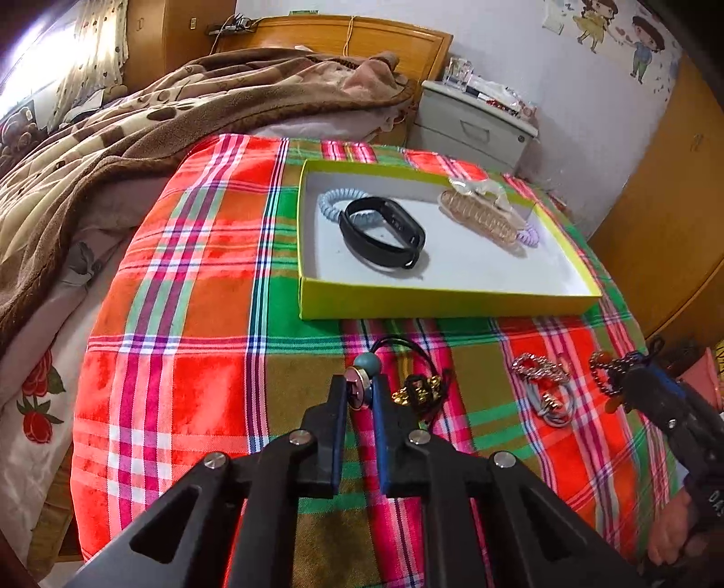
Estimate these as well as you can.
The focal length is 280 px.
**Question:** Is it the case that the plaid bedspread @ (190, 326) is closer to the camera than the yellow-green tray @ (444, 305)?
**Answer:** Yep.

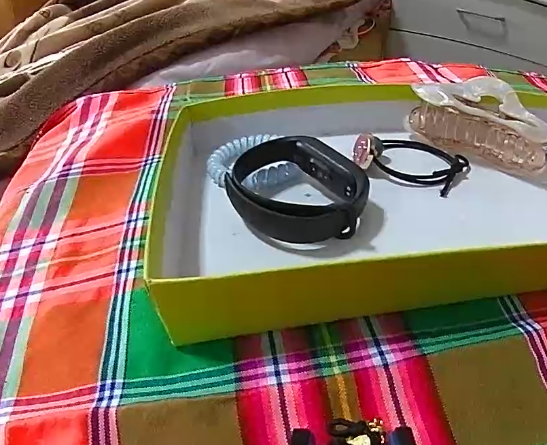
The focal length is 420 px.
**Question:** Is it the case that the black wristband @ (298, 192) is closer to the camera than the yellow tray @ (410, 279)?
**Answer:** Nope.

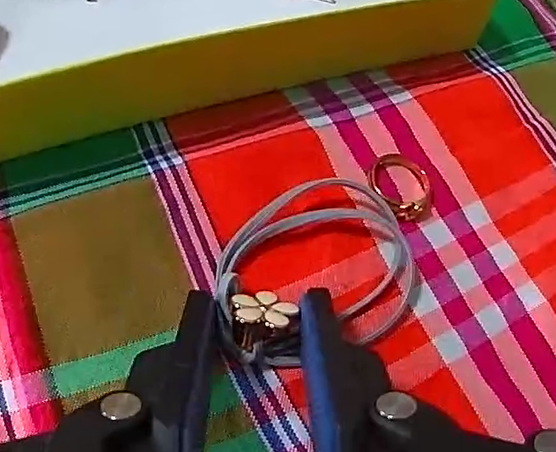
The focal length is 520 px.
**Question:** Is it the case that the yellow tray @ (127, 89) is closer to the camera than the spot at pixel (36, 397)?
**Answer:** Nope.

